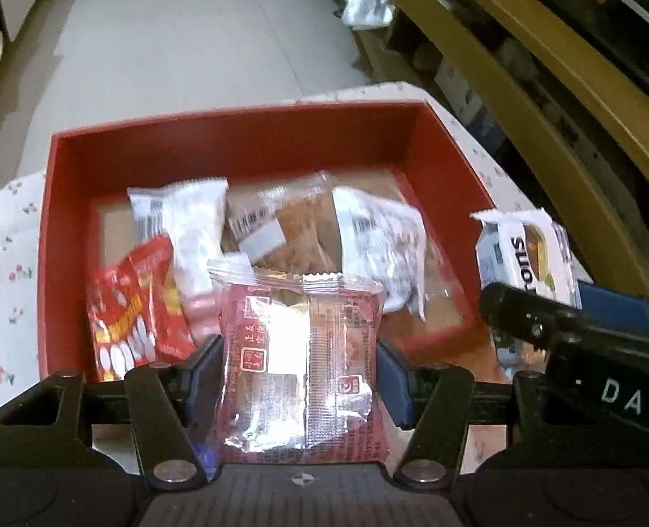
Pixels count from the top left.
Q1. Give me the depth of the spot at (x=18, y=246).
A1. 25.0 centimeters

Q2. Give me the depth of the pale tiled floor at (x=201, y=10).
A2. 100.4 centimeters

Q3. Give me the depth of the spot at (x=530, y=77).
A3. 45.3 centimeters

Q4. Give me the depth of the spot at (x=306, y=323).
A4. 14.8 centimeters

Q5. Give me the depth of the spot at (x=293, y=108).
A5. 28.3 centimeters

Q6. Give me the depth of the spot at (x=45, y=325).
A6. 16.9 centimeters

